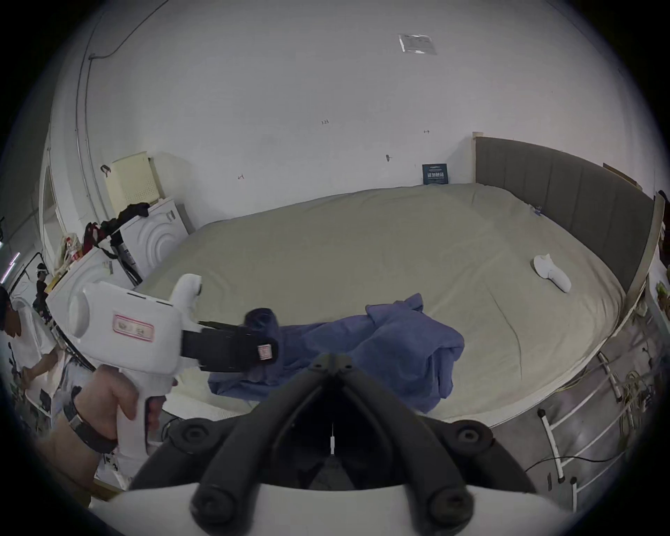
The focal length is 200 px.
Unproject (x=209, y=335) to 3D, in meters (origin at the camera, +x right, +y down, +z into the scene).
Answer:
(-0.120, 0.064, 0.157)

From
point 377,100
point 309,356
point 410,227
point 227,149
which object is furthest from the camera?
point 227,149

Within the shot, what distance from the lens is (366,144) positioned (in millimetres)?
1063

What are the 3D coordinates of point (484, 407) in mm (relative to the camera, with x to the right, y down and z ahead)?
(216, 201, 185)

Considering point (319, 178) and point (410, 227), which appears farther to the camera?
point (319, 178)

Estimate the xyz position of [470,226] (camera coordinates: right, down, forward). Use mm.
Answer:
(454, -139, 558)

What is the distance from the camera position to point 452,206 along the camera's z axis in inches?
28.23

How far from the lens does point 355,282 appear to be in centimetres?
46.3

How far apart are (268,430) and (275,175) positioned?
1385mm

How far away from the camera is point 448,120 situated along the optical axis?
0.901 metres

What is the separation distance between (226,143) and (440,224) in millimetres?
1395

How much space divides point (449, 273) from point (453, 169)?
1.097 metres

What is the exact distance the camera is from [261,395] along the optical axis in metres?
0.250

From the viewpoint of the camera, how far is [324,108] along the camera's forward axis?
3.082ft

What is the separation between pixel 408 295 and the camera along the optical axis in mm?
399

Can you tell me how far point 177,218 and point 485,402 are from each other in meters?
1.870

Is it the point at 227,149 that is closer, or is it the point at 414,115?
the point at 414,115

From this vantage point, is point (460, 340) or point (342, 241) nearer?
point (460, 340)

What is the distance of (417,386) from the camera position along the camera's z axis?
0.655ft

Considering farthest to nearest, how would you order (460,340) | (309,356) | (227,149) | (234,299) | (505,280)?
(227,149) > (234,299) > (505,280) > (309,356) > (460,340)

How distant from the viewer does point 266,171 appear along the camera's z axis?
3.872ft

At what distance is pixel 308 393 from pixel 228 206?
5.190 ft

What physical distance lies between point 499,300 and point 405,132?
1136mm
